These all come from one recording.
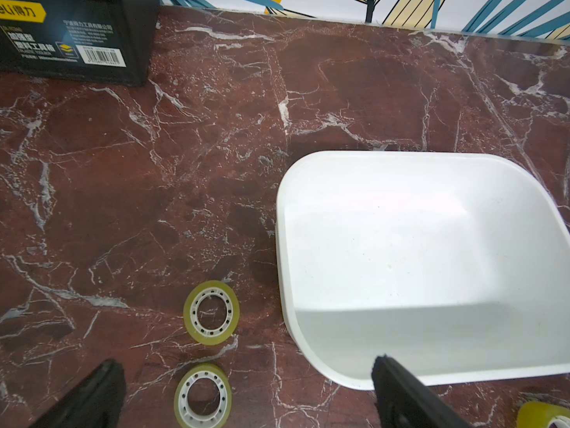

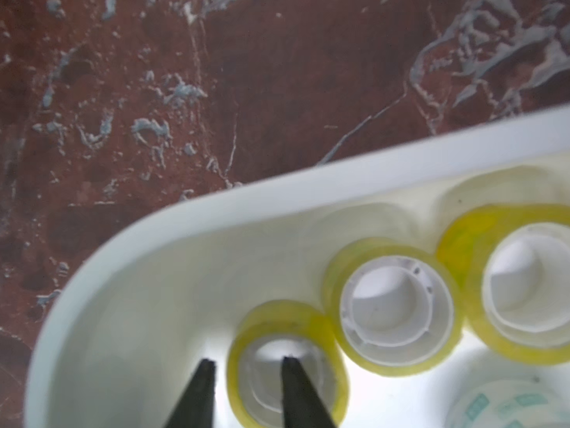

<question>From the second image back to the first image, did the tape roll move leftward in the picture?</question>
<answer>yes</answer>
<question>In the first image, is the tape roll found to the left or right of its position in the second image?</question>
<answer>left</answer>
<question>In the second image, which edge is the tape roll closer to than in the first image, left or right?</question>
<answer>right</answer>
